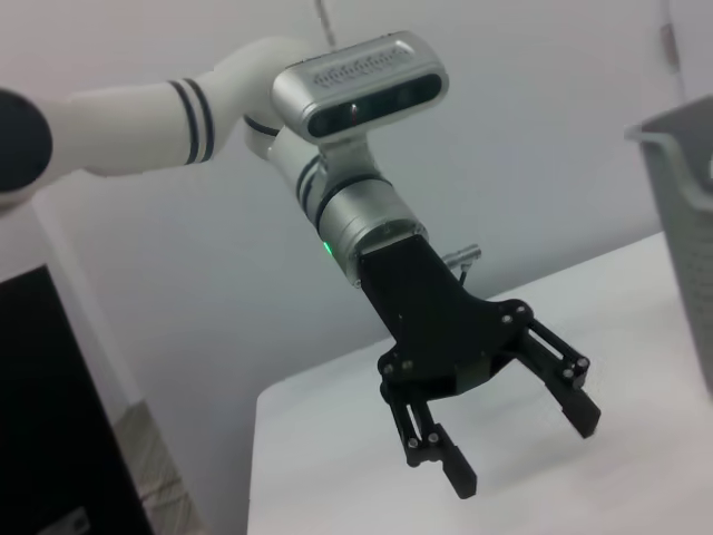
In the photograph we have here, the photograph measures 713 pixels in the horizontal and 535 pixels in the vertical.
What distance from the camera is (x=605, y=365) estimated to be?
1.829ft

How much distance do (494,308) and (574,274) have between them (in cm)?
39.4

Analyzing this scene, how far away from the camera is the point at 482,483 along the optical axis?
47.2cm

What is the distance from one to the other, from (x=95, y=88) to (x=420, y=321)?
0.56m

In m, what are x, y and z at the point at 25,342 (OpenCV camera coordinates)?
(-0.356, 0.075, 0.718)

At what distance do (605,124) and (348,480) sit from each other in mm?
522

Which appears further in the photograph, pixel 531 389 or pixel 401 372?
pixel 531 389

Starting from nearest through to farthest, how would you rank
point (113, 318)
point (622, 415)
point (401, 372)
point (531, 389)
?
1. point (401, 372)
2. point (622, 415)
3. point (531, 389)
4. point (113, 318)

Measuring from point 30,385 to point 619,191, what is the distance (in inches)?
27.79

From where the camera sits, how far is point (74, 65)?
771mm

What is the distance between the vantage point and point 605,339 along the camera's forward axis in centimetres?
59.7

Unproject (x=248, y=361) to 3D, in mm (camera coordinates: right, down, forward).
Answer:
(-150, 118, 883)

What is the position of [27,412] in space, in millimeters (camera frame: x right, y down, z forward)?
(-358, 151, 726)

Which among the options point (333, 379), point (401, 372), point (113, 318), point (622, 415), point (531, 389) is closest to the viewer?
point (401, 372)

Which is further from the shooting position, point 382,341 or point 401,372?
point 382,341

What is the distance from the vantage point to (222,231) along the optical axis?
0.83 meters

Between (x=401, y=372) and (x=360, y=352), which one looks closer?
(x=401, y=372)

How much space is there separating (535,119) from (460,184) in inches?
4.45

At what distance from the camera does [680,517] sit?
37.9 cm

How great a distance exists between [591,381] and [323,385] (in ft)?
0.97

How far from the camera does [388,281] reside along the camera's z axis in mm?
426

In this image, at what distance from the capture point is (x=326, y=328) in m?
0.87

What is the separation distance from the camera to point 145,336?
0.87 metres
